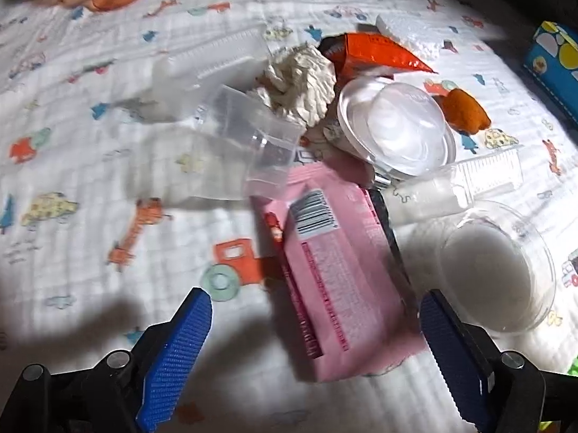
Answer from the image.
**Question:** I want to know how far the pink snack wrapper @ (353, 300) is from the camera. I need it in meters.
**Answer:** 0.15 m

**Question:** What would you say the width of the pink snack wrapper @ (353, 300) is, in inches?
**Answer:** 2 in

